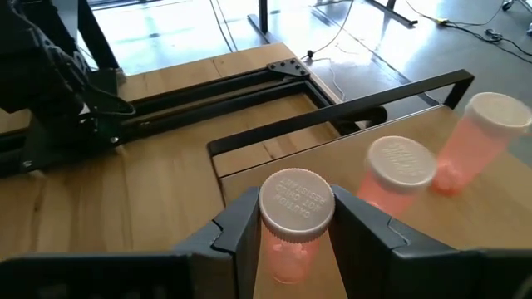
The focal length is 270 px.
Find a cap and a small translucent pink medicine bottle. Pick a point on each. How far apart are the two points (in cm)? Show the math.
Cap: at (501, 115), depth ≈ 12.8 cm
Small translucent pink medicine bottle: at (296, 196), depth ≈ 9.4 cm
Gap in the image plane ≈ 10.7 cm
Depth gap = 12.8 - 9.4 = 3.4 cm
Straight-line distance = √(gap in the image plane² + depth gap²) = √(10.7² + 3.4²) = 11.2 cm
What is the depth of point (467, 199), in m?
0.17
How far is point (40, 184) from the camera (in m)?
0.35
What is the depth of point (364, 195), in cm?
12.6
